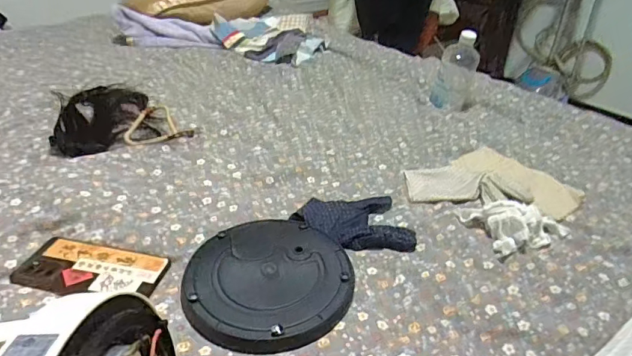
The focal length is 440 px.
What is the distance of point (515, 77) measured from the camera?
7.880 ft

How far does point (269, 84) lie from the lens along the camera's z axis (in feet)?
3.463

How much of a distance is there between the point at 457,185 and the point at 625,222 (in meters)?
0.236

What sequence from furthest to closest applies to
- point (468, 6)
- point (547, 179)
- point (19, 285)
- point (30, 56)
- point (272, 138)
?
point (468, 6) > point (30, 56) > point (272, 138) > point (547, 179) > point (19, 285)

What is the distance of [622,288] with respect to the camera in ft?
1.735

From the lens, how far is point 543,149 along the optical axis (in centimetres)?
78.9

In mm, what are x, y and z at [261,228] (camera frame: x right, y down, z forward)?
(-71, 66, 578)

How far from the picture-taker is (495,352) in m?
0.472

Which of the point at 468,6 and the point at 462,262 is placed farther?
the point at 468,6

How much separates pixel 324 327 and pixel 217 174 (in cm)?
33.4

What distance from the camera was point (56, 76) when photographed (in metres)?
1.060

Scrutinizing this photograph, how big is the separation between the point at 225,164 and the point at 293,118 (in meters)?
0.215

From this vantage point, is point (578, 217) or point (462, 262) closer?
point (462, 262)

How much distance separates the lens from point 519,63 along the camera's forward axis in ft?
7.717

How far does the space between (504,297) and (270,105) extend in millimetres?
614

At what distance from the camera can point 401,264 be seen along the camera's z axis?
1.828ft

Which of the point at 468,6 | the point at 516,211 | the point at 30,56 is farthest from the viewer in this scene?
the point at 468,6

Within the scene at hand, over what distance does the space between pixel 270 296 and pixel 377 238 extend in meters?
0.161

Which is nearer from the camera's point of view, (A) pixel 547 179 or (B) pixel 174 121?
(A) pixel 547 179

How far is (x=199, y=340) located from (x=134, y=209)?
23.7 centimetres

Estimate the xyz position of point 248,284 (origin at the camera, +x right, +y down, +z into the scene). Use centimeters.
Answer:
(-7.6, 11.9, 49.7)

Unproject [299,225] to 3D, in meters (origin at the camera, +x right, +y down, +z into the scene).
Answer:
(-0.022, 0.063, 0.586)

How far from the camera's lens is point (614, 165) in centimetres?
73.9
